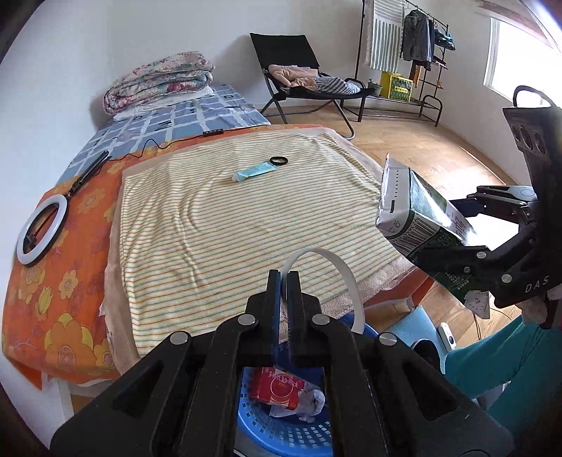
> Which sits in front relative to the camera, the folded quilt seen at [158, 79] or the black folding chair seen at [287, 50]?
The folded quilt is in front.
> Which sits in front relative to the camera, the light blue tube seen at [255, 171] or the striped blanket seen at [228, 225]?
The striped blanket is in front.
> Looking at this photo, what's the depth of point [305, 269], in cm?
Somewhere near 30.6 cm.
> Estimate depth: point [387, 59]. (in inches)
Approximately 56.2 in.
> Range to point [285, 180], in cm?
Somewhere near 44.3 cm.
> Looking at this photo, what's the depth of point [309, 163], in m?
Looks like 0.500 m.
